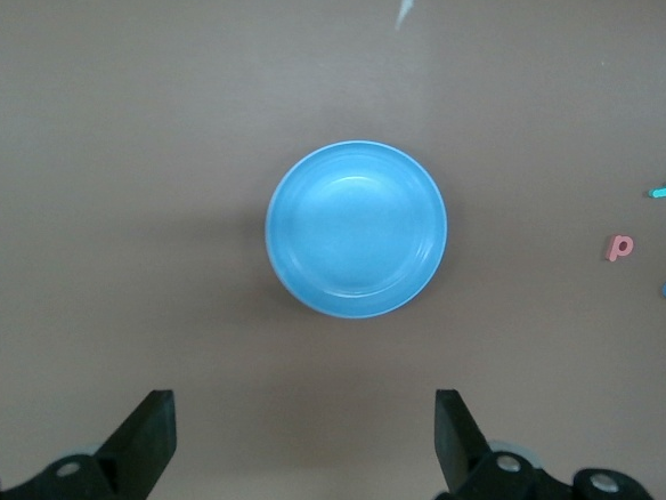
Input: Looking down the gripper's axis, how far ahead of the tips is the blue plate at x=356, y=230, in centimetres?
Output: 33.9 centimetres
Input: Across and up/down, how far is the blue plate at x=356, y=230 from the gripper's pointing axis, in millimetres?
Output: right: 35 millimetres, up: 35 millimetres
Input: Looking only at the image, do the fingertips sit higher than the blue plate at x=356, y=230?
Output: no
